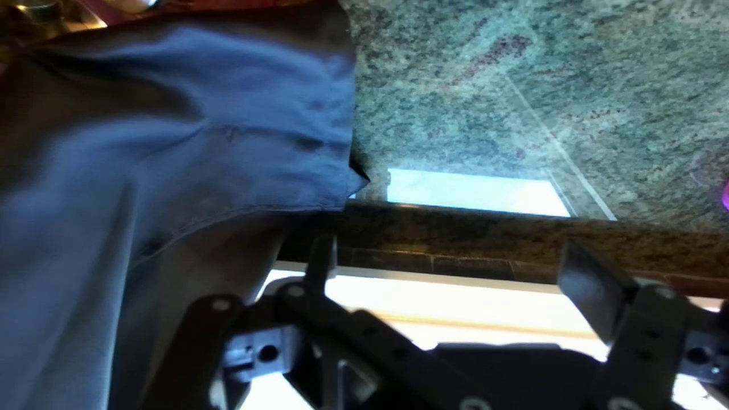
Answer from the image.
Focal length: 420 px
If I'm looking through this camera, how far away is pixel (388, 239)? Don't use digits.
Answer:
Five hundred thirty-four millimetres
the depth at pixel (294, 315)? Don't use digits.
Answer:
One hundred six millimetres
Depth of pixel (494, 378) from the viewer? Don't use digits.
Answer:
Eighty-six millimetres
